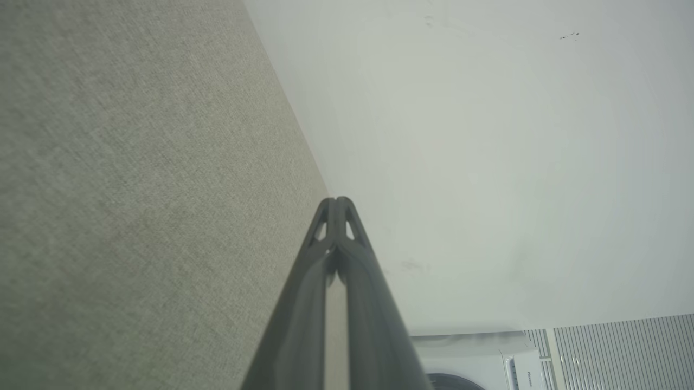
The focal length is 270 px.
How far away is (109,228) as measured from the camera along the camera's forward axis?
0.129 metres

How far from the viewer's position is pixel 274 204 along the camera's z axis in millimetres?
268

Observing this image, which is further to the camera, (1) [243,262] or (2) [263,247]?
(2) [263,247]

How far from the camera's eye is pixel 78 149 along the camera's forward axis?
4.76 inches

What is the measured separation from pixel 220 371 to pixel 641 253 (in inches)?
41.13

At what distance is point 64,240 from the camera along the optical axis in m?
0.111

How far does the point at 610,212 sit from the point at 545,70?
42.6cm

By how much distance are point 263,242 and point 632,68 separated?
2.222 ft

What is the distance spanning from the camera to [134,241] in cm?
13.9

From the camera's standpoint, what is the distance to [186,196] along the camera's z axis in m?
0.174

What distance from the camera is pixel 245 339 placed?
0.201 metres

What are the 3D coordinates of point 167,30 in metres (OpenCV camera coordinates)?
(-0.128, -0.110, 0.182)

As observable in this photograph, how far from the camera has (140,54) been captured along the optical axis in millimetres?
158

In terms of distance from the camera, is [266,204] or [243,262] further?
[266,204]

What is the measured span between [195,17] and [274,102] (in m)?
0.117

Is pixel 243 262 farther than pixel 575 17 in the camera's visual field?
No

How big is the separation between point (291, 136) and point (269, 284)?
185mm

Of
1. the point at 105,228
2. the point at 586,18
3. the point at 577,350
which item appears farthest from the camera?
the point at 577,350

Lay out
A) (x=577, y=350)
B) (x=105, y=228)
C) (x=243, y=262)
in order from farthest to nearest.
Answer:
1. (x=577, y=350)
2. (x=243, y=262)
3. (x=105, y=228)

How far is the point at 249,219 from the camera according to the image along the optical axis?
0.228 meters

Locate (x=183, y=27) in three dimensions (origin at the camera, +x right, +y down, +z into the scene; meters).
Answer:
(-0.125, -0.121, 0.197)

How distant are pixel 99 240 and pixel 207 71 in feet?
0.494

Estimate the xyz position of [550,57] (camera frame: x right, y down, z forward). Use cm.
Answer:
(36.7, -23.3, 46.6)
